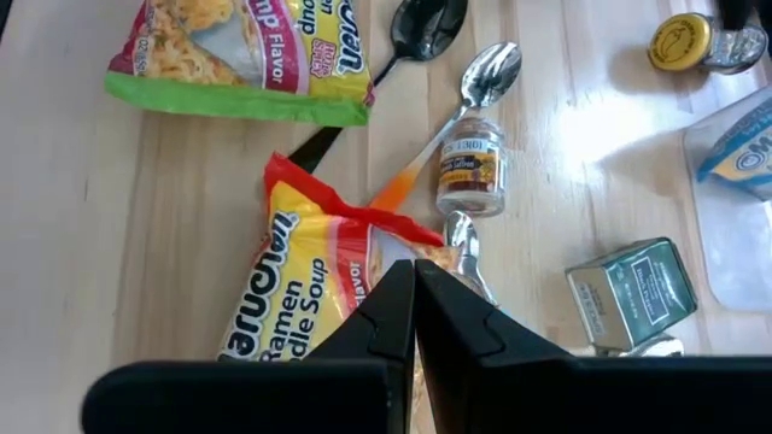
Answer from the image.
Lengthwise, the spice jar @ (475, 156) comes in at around 61 mm.
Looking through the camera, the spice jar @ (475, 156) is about 233 mm away.
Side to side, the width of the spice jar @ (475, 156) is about 39 mm.
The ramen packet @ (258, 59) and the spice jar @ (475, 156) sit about 129 mm from each other.
